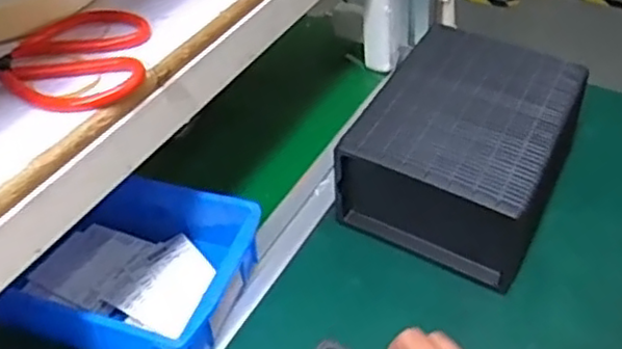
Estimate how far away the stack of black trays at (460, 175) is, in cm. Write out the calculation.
Edges: (501, 41), (408, 251)
Real span ≈ 21.3 cm
Span in pixels = sqrt((501 - 408)^2 + (251 - 41)^2) = 230 px
Focal length ≈ 690 px
Distance = focal length * real span / span in pixels = 690 * 21.3 / 230 = 63.9 cm
